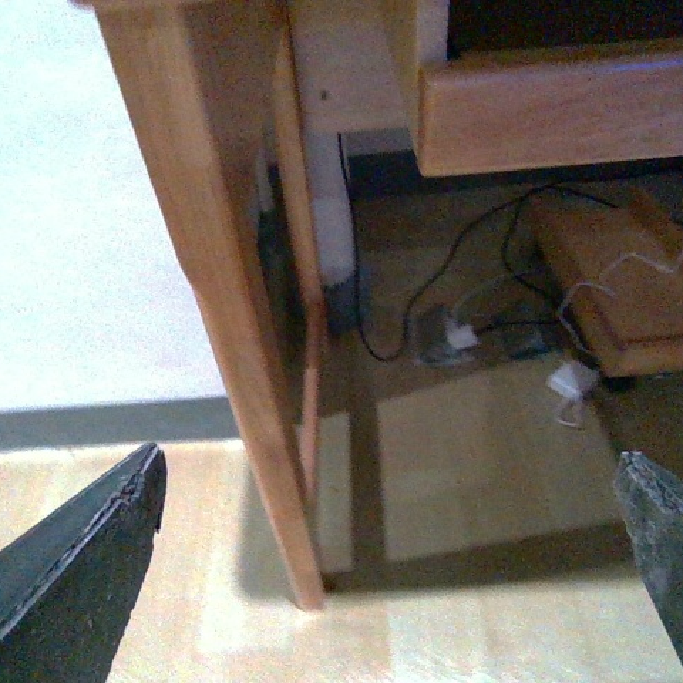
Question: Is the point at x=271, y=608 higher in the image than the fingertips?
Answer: No.

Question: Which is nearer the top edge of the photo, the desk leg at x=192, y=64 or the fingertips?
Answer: The desk leg at x=192, y=64.

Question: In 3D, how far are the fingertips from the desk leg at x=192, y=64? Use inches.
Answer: 8.3 inches.

